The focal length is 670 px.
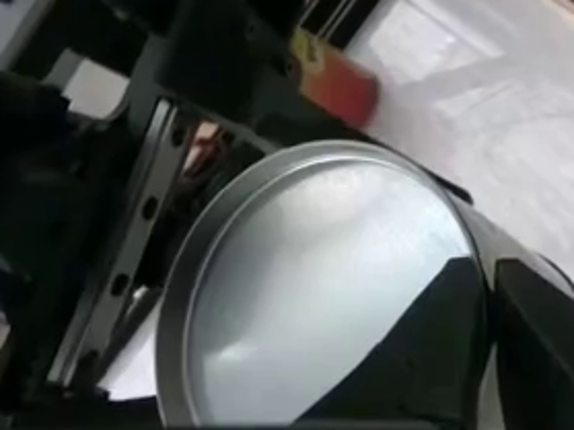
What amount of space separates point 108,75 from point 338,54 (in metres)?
0.54

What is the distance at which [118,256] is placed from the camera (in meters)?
0.18

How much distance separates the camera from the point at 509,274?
0.305 ft

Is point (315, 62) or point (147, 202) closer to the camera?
point (147, 202)

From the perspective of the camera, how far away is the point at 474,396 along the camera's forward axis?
0.07 metres

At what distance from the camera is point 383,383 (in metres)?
0.07

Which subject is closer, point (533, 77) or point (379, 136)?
point (533, 77)

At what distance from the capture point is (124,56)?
0.96 m

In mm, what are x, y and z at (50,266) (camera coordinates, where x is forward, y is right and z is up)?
(176, -55, -12)

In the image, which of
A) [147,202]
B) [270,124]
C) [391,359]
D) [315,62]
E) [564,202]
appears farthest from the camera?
[315,62]

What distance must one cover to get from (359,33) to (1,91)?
443mm

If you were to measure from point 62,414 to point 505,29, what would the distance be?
1.240 ft

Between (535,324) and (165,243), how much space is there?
13.7 cm

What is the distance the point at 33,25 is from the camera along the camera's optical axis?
909 mm

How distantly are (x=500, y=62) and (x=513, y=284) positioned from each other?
38.1 centimetres

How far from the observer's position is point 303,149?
0.13 m

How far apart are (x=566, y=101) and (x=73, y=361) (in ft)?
1.03

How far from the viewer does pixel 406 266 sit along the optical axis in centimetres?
12.1

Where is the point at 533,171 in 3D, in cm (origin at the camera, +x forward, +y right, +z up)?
(38.4, 14.9, 2.6)

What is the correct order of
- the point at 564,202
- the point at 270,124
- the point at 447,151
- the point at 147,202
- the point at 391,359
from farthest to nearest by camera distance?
the point at 447,151
the point at 564,202
the point at 147,202
the point at 270,124
the point at 391,359

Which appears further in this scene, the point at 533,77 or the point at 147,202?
the point at 533,77

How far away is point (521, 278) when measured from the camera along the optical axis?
0.09m

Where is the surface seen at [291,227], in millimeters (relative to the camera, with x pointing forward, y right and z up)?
(136, 1, -2)
